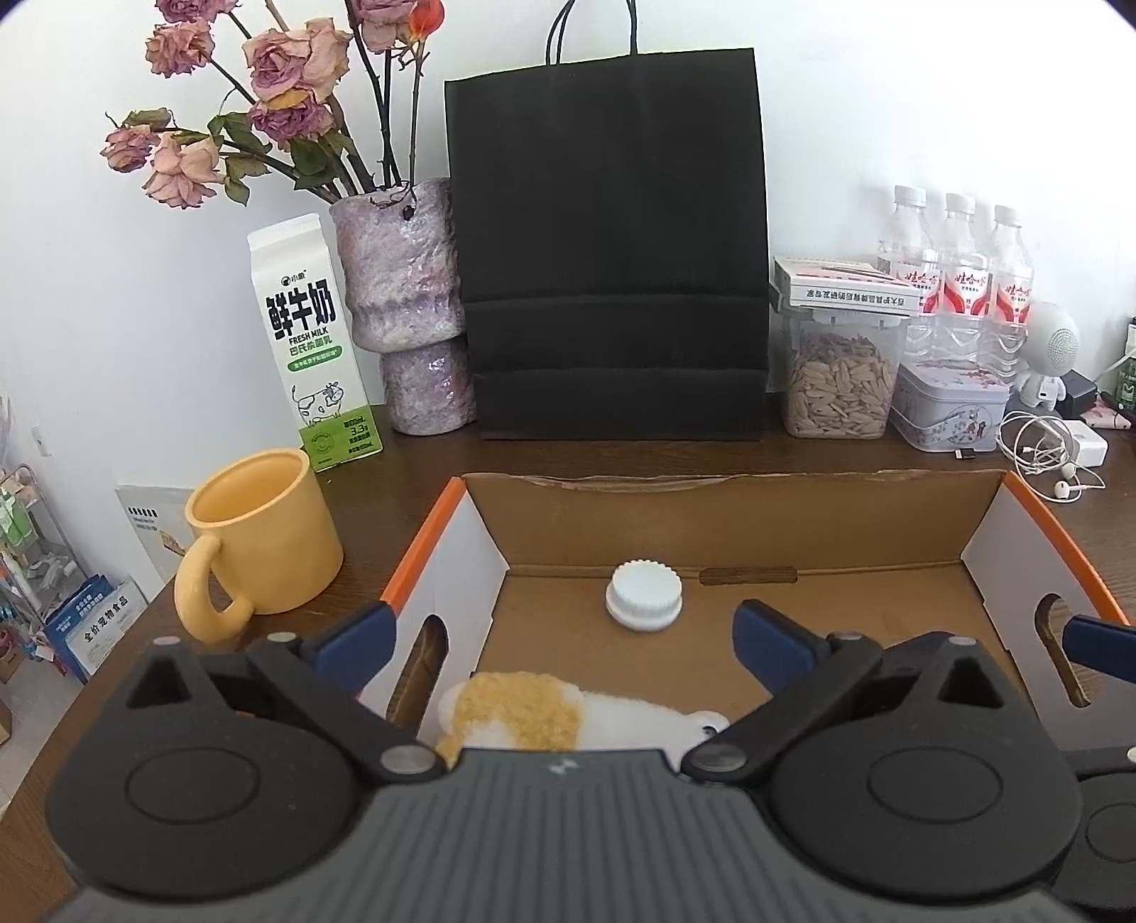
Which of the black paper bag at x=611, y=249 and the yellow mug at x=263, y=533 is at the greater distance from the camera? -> black paper bag
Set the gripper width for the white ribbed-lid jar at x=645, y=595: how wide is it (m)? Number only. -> 0.041
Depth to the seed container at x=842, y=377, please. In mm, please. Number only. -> 393
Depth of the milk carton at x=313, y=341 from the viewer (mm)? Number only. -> 417
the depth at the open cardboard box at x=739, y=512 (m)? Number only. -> 0.275
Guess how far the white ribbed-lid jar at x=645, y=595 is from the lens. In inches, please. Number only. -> 10.7
